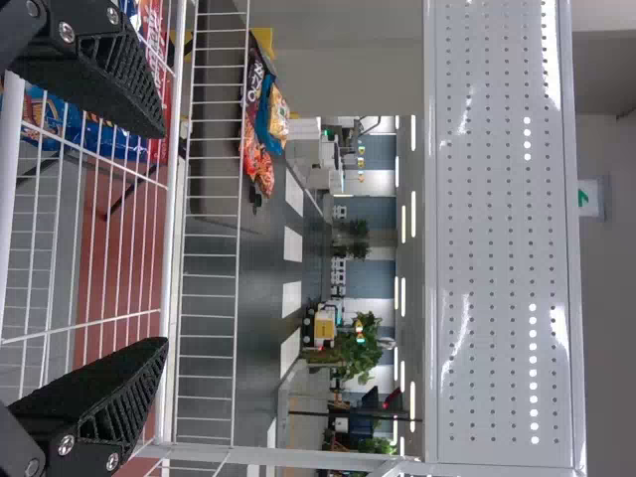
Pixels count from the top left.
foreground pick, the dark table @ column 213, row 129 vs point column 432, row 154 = point column 432, row 154
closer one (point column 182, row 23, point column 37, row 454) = point column 37, row 454
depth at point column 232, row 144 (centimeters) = 131
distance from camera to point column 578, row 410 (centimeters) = 46
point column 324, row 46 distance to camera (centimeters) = 166
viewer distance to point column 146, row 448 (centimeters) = 52
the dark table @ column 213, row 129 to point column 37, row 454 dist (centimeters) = 116
